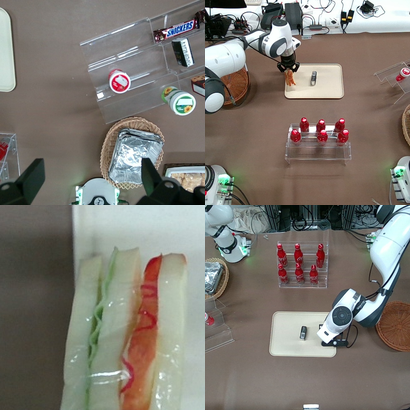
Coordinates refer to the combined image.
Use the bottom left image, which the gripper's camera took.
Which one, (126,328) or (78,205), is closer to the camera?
(126,328)

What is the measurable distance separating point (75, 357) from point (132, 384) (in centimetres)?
2.7

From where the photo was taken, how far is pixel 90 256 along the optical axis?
0.220 meters

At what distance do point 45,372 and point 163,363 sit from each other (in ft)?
0.466

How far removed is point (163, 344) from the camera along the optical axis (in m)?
0.131

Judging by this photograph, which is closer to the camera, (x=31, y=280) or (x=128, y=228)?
(x=128, y=228)

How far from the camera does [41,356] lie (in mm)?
249

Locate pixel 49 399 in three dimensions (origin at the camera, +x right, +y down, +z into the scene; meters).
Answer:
(-0.038, 0.070, 0.258)

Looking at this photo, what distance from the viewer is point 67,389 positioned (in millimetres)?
135

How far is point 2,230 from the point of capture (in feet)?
0.749

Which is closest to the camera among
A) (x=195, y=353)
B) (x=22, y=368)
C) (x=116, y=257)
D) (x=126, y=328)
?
(x=126, y=328)

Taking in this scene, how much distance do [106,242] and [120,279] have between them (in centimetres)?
7.4

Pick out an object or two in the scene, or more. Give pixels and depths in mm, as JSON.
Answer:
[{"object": "plastic-wrapped triangular white-bread sandwich", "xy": [121, 369], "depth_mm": 128}]

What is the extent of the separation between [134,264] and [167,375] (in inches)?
2.23

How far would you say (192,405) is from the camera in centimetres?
24.1

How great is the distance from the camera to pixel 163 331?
0.435 ft

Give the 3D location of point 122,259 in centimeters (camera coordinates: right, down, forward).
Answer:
(1.0, -2.3, 15.9)

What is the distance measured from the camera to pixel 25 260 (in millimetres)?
231
